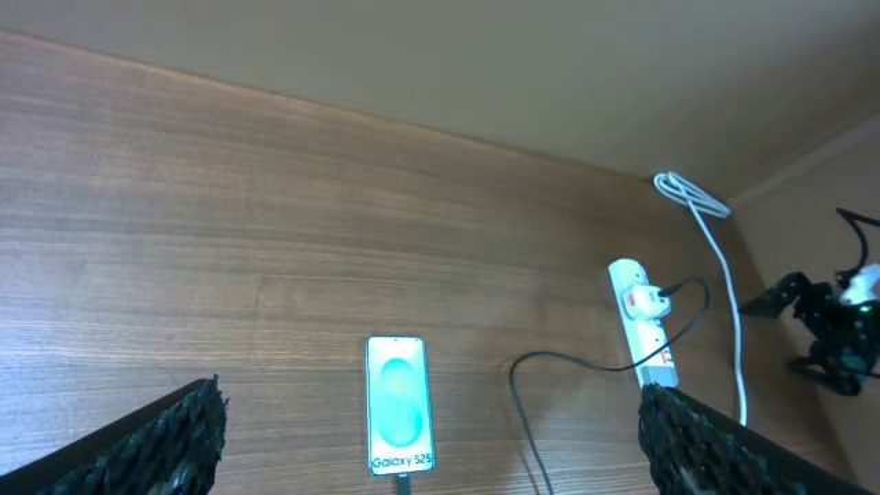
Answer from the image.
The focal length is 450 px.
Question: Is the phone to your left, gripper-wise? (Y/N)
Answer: Y

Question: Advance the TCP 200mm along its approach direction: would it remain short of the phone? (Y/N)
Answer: Y

